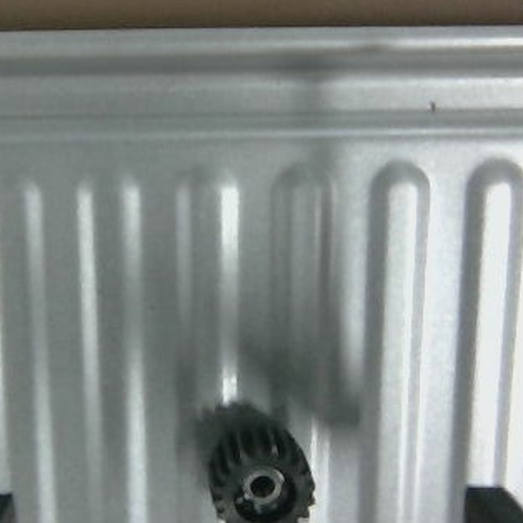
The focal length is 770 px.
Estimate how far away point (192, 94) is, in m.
0.157
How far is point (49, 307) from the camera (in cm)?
16.4
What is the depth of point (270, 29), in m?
0.146
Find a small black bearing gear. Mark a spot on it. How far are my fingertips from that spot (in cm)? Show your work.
Where the fingertips would meet: pixel (235, 510), depth ≈ 16.0 cm
Small black bearing gear: pixel (262, 482), depth ≈ 16.3 cm
Ahead = object depth - fingertip depth = 16.3 - 16.0 = 0.3 cm
Right of the fingertips ≈ 0.6 cm
Down from the fingertips ≈ -0.5 cm
Straight-line distance = √(ahead² + right² + down²) = √(0.3² + 0.6² + (-0.5)²) = 0.8 cm
